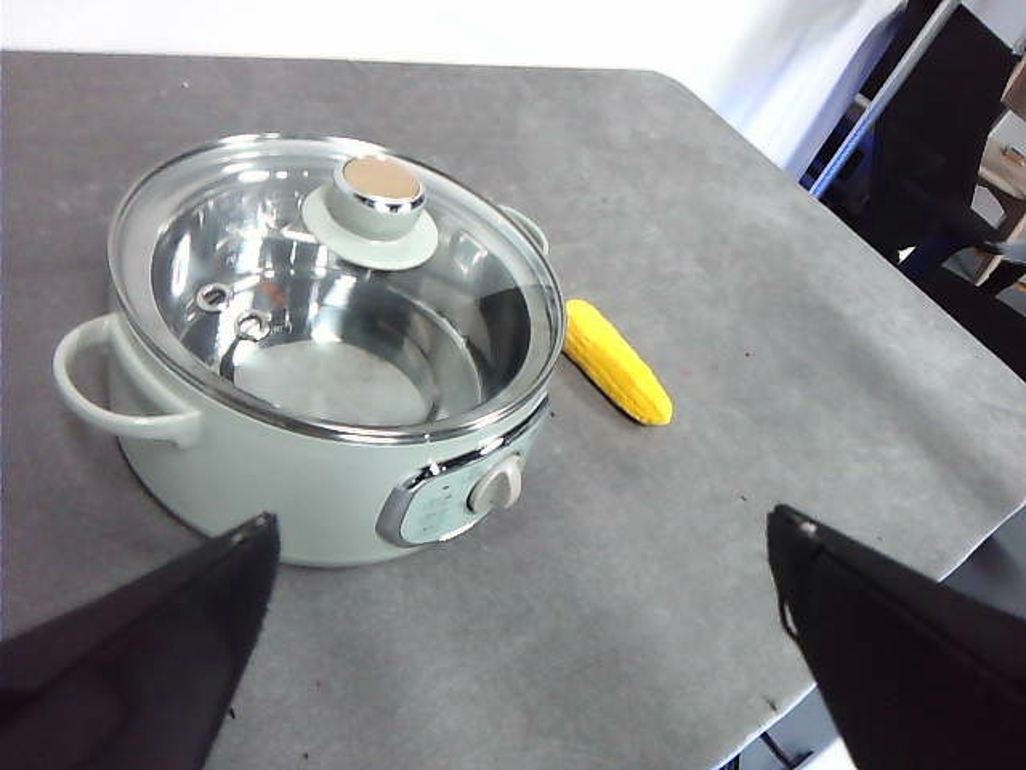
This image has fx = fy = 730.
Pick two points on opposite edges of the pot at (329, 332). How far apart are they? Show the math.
Actual span ≈ 21.7 cm
Edges: (113, 276), (539, 427)
Span in pixels = √((539 − 113)² + (427 − 276)²) = 452 px
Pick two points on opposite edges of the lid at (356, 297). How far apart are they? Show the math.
Actual span ≈ 23.4 cm
Edges: (124, 203), (547, 376)
Span in pixels = √((547 − 124)² + (376 − 203)²) = 457 px
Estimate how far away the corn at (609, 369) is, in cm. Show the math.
Actual span ≈ 4.0 cm
Edges: (595, 383), (632, 349)
Span in pixels = √((632 − 595)² + (383 − 349)²) = 50 px
Depth = focal length × actual span ÷ span in pixels = 730 × 4.0 ÷ 50 = 58.4 cm
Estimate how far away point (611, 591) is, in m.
0.476
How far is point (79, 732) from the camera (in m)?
0.081
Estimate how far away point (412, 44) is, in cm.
88.6
